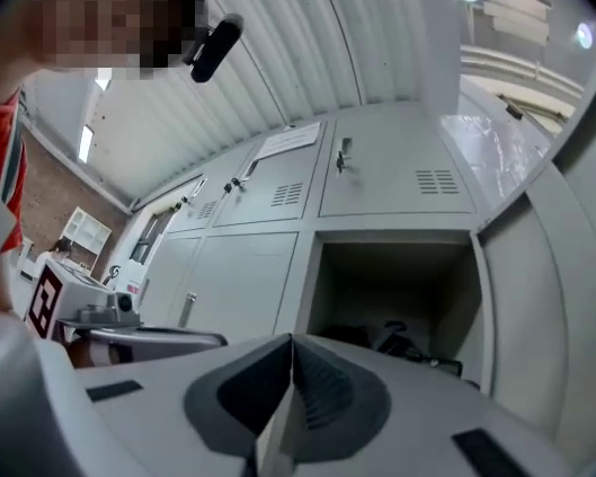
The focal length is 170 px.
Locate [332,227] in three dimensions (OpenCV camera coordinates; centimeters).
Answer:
(5.7, -1.9, 27.4)

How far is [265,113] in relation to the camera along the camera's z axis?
1482 mm

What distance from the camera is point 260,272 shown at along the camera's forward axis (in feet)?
0.923

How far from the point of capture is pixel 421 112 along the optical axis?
1.189 feet

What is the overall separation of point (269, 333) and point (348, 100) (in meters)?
1.769

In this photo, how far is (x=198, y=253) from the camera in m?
0.388

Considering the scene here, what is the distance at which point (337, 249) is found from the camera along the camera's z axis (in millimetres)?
313

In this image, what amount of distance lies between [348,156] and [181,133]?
2423 millimetres

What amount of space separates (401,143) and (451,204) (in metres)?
0.192

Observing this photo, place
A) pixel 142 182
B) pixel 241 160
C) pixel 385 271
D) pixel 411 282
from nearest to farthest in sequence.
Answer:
pixel 385 271
pixel 411 282
pixel 241 160
pixel 142 182

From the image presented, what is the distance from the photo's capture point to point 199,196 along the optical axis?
0.576 meters

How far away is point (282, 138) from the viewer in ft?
1.816

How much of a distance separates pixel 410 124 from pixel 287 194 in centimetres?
36.8

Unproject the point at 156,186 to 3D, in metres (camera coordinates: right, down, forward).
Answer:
(-2.827, -1.078, 2.750)

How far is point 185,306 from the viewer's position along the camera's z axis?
1.019 feet

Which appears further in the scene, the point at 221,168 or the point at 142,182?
the point at 142,182

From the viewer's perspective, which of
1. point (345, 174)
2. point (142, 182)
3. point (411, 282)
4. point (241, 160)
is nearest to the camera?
point (345, 174)

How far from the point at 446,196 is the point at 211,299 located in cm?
45.2

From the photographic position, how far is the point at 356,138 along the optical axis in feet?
1.278

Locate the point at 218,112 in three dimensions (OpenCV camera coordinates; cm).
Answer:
(-85.0, -137.6, 151.1)

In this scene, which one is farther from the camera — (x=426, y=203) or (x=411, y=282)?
(x=411, y=282)

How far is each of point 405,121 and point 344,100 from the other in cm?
128.0

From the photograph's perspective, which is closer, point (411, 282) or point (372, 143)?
point (372, 143)
